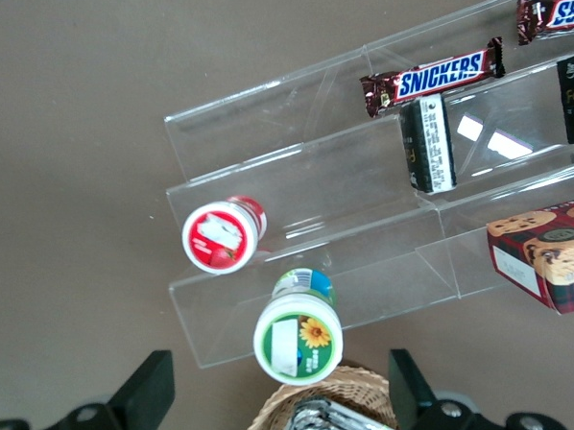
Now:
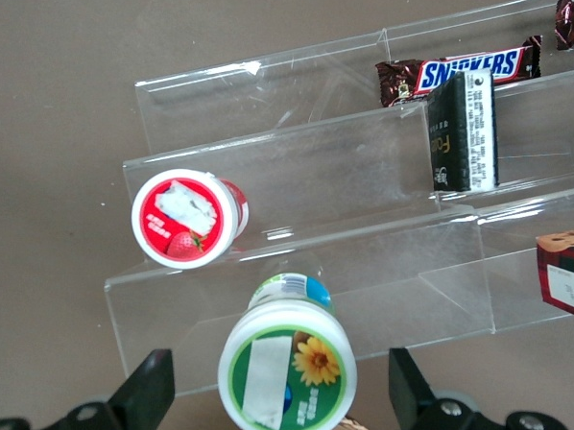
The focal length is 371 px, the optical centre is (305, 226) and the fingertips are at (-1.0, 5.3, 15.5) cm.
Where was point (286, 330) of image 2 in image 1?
[293, 315]
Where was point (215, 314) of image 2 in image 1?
[250, 297]
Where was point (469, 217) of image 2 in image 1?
[432, 213]
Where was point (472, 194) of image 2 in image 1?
[436, 193]
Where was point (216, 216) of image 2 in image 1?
[241, 235]
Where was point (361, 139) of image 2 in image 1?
[350, 151]
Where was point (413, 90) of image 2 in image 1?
[393, 98]
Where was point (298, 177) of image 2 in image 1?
[302, 187]
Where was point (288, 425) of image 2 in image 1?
[301, 373]
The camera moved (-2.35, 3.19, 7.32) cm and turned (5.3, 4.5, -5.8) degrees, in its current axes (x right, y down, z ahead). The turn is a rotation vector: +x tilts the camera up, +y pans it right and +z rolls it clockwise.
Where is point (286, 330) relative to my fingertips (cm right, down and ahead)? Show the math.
In image 1: (293, 315)
Lens distortion: small
With the camera's turn undone = (293, 315) rotated by (-5.3, -4.5, 5.8) degrees = (252, 350)
Disparity in x = 252 - 286 = -34 px
Pixels from centre = 252 - 305 = -53 px
Depth = (focal length × move right - pixels from centre × move ahead) / disparity = (371 × (-2.35) - (-53) × 7.32) / (-34) = (-871.85 - (-387.96)) / (-34) = -483.89 / (-34) = 14.2 cm
Right of the camera = (x - centre x) × depth / focal length = (286 - 305) × 14.2 / 371 = -0.7 cm
Down from the camera = (y - centre y) × depth / focal length = (330 - 226) × 14.2 / 371 = 4.0 cm
Offset = (right, down, depth) - fingertips = (-0.7, 4.0, 14.2) - (-1.0, 5.3, 15.5) = (0.3, -1.3, -1.3) cm
Would the fingertips close on that exact spot? maybe
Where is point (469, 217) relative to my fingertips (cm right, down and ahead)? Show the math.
In image 1: (432, 213)
Lens distortion: small
With the camera's turn undone = (432, 213) rotated by (-5.3, -4.5, 5.8) degrees = (399, 258)
Disparity in x = 399 - 469 = -70 px
Pixels from centre = 399 - 305 = 94 px
Depth = (focal length × move right - pixels from centre × move ahead) / disparity = (371 × (-2.35) - 94 × 7.32) / (-70) = (-871.85 - 688.08) / (-70) = -1559.93 / (-70) = 22.3 cm
Right of the camera = (x - centre x) × depth / focal length = (469 - 305) × 22.3 / 371 = 9.9 cm
Down from the camera = (y - centre y) × depth / focal length = (217 - 226) × 22.3 / 371 = -0.5 cm
Offset = (right, down, depth) - fingertips = (9.9, -0.5, 22.3) - (-1.0, 5.3, 15.5) = (10.9, -5.8, 6.8) cm
Would the fingertips close on that exact spot? no
